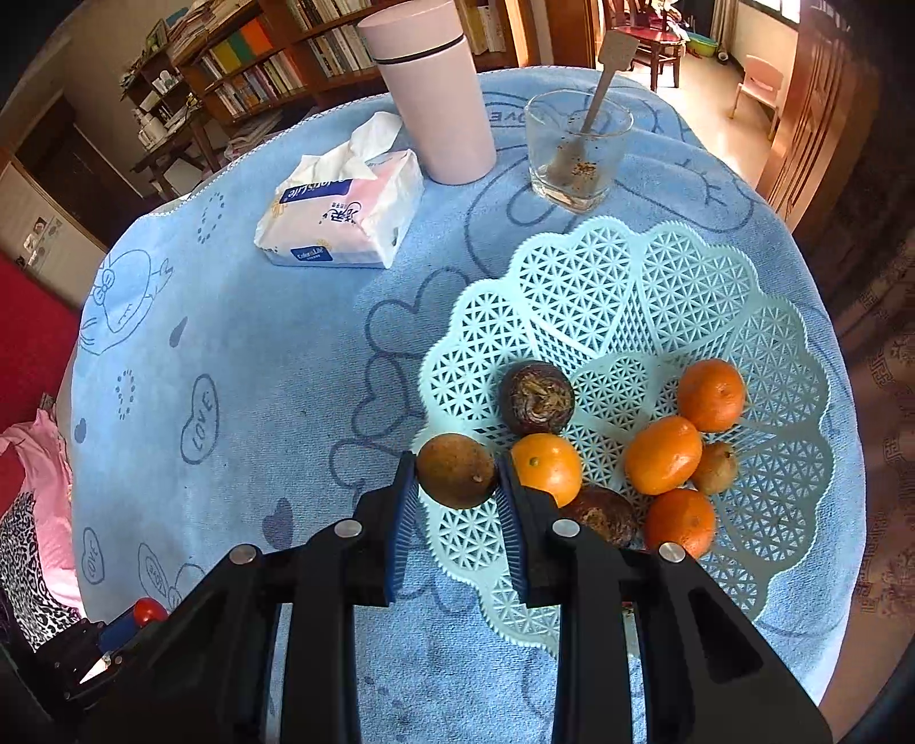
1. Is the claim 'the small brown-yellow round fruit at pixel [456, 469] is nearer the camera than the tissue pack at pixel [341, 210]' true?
yes
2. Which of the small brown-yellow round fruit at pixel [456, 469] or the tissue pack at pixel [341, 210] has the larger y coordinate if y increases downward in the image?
the small brown-yellow round fruit
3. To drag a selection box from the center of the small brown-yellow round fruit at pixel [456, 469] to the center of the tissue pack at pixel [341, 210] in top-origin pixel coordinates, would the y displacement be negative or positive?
negative
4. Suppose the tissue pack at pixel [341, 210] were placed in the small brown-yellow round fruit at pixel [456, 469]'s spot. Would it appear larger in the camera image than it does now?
yes
